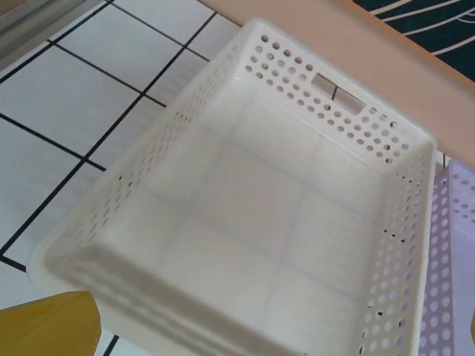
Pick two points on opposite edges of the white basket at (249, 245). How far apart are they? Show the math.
Physical size: about 25.1 cm
Edge pixels: (136, 143), (419, 334)
Size in the image = sqrt((419 - 136)^2 + (334 - 143)^2) = 341 px
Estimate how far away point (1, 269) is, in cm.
26.0
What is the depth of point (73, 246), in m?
0.244
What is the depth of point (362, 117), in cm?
44.7
